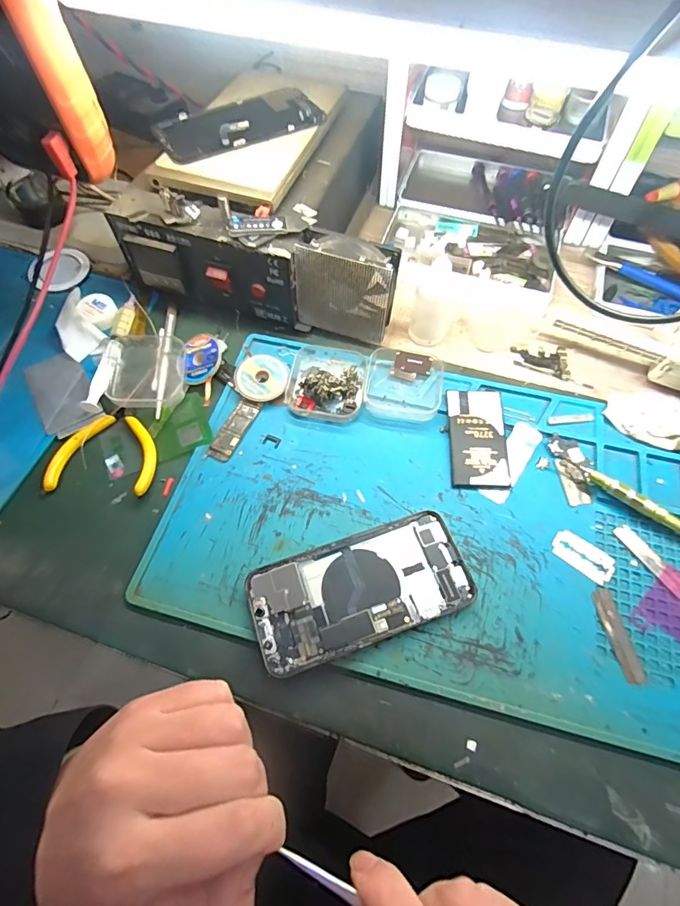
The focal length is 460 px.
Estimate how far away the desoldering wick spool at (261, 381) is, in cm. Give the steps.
Edge pixels: (233, 379), (288, 379)
Physical size across the view ≈ 4.6 cm
Size in pixels = 288 − 233 = 55 px
Distance = focal length × physical size ÷ size in pixels = 460 × 4.6 ÷ 55 = 38.5 cm
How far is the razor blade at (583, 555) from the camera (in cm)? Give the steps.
Edge pixels: (554, 536), (612, 576)
Physical size across the view ≈ 5.0 cm
Size in pixels = √((612 − 554)² + (576 − 536)²) = 70 px
Distance = focal length × physical size ÷ size in pixels = 460 × 5.0 ÷ 70 = 32.9 cm
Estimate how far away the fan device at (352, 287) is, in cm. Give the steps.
Edge pixels: (291, 270), (394, 297)
Physical size across the view ≈ 9.0 cm
Size in pixels = √((394 − 291)² + (297 − 270)²) = 106 px
Distance = focal length × physical size ÷ size in pixels = 460 × 9.0 ÷ 106 = 39.1 cm
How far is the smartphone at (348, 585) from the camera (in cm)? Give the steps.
Edge pixels: (255, 631), (459, 551)
Physical size across the view ≈ 14.8 cm
Size in pixels = √((459 − 255)² + (631 − 551)²) = 219 px
Distance = focal length × physical size ÷ size in pixels = 460 × 14.8 ÷ 219 = 31.1 cm
